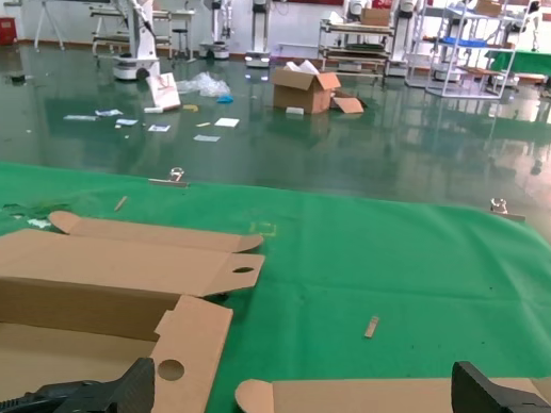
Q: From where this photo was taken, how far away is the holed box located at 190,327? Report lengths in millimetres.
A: 359
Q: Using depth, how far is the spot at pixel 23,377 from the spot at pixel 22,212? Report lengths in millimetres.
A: 340
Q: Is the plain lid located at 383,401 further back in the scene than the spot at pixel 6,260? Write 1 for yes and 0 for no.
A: 0
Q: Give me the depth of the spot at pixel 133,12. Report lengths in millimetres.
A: 4410
